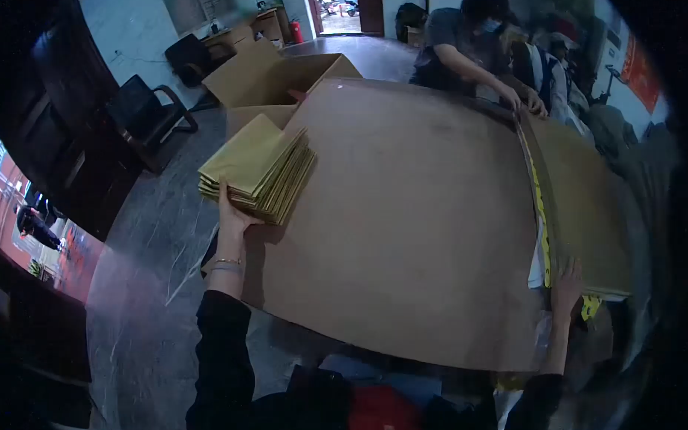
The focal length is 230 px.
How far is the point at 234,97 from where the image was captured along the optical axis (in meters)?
0.946

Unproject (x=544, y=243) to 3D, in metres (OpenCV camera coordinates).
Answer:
(0.517, 0.067, 0.412)

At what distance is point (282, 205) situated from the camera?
1.776 ft

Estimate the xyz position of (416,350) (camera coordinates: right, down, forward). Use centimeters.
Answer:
(14.7, 26.9, 38.1)

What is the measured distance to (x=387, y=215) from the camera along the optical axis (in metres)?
0.507

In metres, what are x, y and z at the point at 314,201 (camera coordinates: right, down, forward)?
(-0.071, -0.033, 0.546)

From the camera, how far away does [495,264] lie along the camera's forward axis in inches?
17.66

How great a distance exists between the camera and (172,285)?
1.017 m

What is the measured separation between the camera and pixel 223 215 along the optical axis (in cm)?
40.9

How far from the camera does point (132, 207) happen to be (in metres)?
1.406

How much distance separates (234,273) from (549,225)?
759 mm

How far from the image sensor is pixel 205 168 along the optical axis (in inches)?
17.76

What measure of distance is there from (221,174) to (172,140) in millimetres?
2132

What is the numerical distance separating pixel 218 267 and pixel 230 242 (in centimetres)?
5.4

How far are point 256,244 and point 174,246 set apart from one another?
112.9 cm

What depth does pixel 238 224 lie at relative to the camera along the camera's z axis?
1.368 feet
